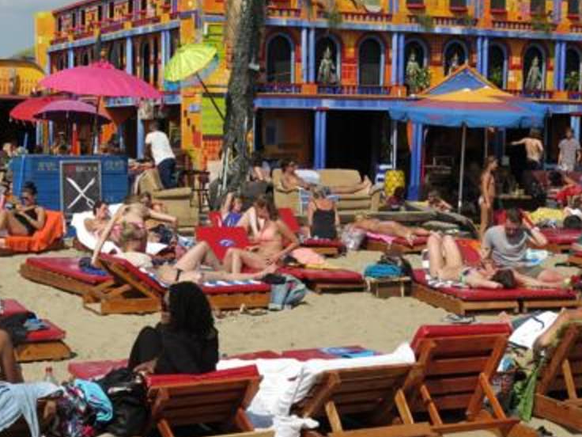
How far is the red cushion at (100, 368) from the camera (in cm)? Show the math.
Edge pixels: (67, 369), (124, 367)
Physical size ≈ 35.0 cm
Size in pixels = √((124 − 67)² + (369 − 367)²) = 57 px
Focal length ≈ 990 px
Depth = focal length × physical size / size in pixels = 990 × 35.0 / 57 = 607.9 cm
